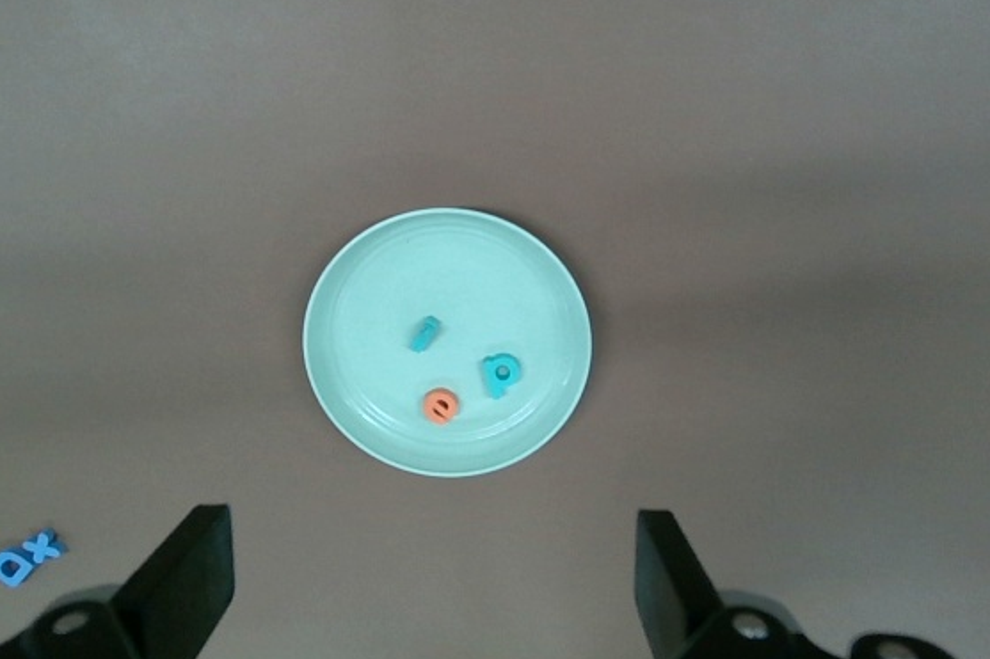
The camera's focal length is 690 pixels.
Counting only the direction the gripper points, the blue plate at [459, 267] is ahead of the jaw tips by 13 inches.
